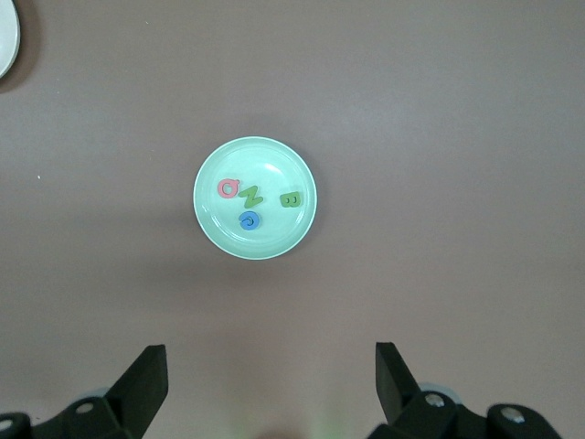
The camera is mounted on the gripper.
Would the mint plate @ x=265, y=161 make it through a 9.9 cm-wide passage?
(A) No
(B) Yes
(A) No

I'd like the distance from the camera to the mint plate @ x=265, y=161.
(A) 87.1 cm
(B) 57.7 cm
(B) 57.7 cm

